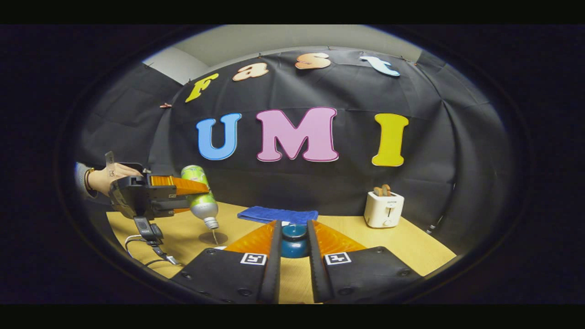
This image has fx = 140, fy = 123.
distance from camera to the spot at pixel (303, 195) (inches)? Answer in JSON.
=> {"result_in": 24.5}
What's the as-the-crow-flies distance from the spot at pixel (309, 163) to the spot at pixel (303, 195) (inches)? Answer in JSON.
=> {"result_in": 6.5}
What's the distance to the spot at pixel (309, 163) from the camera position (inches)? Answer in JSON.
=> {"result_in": 22.7}
